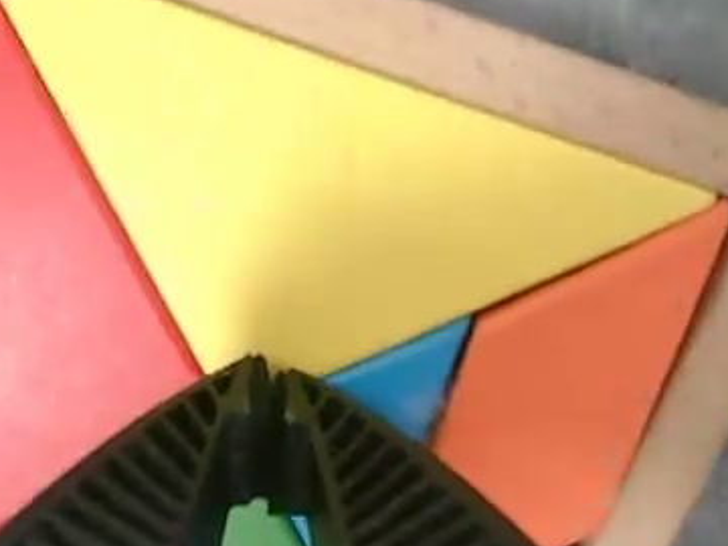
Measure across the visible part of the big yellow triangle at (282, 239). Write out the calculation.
Physical span ≈ 4.0 cm
Endpoints: (243, 353), (344, 65)
Apparent span = √((344 − 243)² + (353 − 65)²) = 305 px
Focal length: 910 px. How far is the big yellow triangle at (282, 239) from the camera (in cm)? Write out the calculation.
Distance = focal length × physical span ÷ apparent span = 910 × 4.0 ÷ 305 = 11.9 cm
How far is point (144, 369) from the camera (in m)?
0.123
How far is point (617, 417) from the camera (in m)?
0.121
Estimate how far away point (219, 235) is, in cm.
11.8
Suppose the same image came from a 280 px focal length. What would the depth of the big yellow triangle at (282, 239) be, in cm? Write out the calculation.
Distance = focal length × physical span ÷ apparent span = 280 × 4.0 ÷ 305 = 3.7 cm
